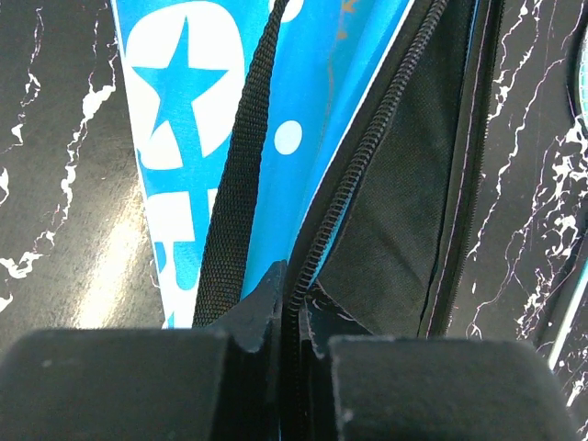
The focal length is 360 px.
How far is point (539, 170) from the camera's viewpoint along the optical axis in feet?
1.083

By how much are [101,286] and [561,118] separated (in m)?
0.419

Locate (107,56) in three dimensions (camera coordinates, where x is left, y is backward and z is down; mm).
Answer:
(128, -241, -114)

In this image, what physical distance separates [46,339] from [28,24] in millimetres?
280

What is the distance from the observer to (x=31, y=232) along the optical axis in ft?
0.801

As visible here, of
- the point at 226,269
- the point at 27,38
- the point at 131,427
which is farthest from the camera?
the point at 27,38

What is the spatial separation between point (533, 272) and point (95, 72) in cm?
40.9

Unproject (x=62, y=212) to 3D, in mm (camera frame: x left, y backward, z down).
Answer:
(162, -247, -8)

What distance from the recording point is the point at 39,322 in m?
0.253

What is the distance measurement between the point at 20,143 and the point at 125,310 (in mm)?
134

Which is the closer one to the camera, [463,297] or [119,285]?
[119,285]

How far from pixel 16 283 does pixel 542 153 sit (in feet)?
1.455

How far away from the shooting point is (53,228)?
247mm

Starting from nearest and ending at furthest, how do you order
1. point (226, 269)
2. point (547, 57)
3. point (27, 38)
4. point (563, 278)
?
point (226, 269)
point (27, 38)
point (547, 57)
point (563, 278)

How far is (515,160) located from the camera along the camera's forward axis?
1.059 ft

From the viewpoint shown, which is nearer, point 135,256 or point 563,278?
point 135,256

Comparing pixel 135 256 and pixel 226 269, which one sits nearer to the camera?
pixel 226 269

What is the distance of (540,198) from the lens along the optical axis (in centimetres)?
33.4

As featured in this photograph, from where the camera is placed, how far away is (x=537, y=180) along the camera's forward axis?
0.331m

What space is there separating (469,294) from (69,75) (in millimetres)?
366

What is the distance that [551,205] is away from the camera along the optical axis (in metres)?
0.338

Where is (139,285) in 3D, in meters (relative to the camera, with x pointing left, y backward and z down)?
(0.116, -0.264, 0.045)

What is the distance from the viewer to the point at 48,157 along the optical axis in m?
0.241
